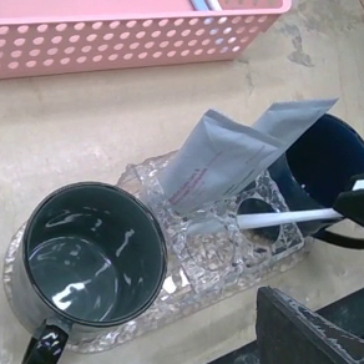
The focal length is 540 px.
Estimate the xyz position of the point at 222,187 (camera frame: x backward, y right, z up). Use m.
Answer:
(-0.350, 0.025, -0.004)

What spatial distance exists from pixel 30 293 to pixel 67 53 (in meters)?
0.214

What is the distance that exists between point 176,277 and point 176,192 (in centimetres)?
8.0

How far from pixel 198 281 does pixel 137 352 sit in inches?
3.59

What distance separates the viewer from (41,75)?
0.456m

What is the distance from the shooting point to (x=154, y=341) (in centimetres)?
40.7

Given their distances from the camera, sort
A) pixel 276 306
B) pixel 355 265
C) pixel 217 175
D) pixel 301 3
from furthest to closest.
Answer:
pixel 301 3 > pixel 355 265 > pixel 217 175 > pixel 276 306

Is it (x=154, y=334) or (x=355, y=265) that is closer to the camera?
(x=154, y=334)

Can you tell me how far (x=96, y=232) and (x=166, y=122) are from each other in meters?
0.153

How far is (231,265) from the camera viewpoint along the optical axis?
36.7cm

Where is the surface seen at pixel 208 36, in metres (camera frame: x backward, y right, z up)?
(-0.497, 0.023, 0.131)

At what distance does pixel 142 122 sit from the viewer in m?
0.487

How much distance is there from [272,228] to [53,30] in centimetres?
22.3

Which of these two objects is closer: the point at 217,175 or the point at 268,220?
the point at 217,175

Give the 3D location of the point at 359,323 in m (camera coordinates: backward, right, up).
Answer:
(-0.495, 0.160, -0.129)

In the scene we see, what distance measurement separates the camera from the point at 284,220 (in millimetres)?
389

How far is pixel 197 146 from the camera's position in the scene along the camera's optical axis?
1.053ft

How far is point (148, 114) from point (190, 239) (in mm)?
172

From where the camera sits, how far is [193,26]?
47.0 centimetres

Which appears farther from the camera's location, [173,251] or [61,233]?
[61,233]

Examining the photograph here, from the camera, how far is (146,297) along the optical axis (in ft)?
1.064

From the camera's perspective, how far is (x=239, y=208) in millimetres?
395

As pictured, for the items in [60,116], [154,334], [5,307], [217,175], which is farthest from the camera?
[60,116]
